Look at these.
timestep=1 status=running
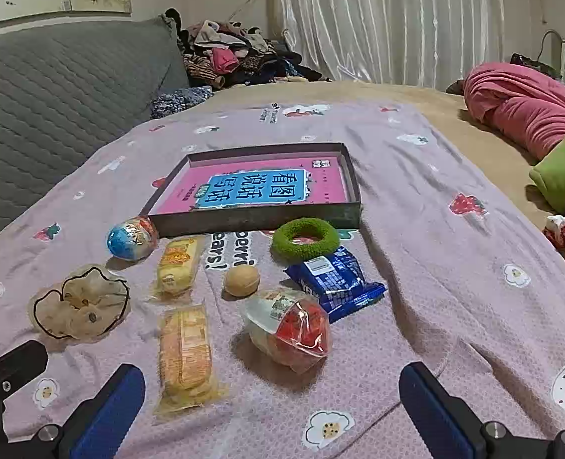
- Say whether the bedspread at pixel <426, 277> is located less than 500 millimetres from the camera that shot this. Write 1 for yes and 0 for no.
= 1
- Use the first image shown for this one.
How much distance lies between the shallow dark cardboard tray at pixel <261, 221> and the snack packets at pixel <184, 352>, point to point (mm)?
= 216
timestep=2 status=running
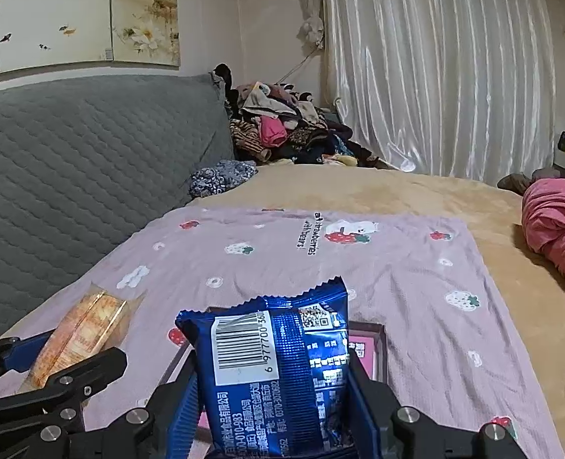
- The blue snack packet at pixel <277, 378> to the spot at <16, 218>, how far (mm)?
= 811
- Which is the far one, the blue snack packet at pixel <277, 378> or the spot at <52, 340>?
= spot at <52, 340>
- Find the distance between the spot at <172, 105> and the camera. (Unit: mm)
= 1263
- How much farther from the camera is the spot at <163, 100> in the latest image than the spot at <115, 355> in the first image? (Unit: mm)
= 983
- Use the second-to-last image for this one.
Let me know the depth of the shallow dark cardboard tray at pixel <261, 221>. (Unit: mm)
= 386
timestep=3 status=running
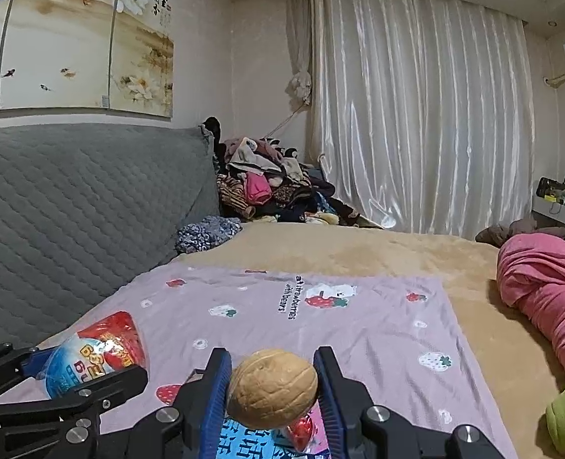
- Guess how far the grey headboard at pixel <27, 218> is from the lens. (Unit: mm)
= 618
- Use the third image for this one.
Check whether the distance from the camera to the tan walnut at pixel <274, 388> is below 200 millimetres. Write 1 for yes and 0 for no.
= 1
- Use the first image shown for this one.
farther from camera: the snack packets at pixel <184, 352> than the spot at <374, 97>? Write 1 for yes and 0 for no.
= 0
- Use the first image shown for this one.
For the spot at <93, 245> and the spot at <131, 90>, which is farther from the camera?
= spot at <131, 90>
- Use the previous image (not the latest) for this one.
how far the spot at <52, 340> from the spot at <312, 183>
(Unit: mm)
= 1249
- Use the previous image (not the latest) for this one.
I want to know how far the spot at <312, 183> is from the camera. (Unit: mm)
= 1327
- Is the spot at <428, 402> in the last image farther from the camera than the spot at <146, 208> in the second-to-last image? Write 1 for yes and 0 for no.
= 0
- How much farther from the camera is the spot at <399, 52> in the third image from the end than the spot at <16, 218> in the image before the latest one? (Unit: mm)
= 1681
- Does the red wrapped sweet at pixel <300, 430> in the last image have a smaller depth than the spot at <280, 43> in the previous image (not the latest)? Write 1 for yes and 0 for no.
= 1
